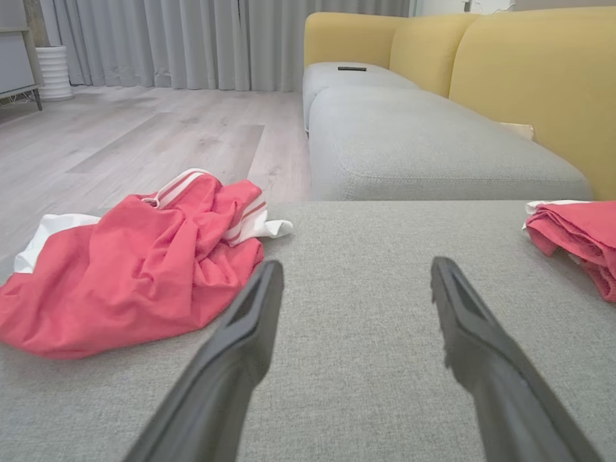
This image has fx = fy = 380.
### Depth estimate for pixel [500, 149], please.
About 79 cm.

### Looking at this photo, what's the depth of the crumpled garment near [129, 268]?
About 29 cm.

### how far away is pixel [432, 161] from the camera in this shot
About 74 cm.

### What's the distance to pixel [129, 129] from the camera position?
About 229 cm.

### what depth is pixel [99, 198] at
About 143 cm.

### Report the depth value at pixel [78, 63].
About 360 cm.

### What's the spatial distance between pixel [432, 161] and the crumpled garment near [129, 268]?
About 61 cm.

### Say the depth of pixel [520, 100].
About 108 cm.

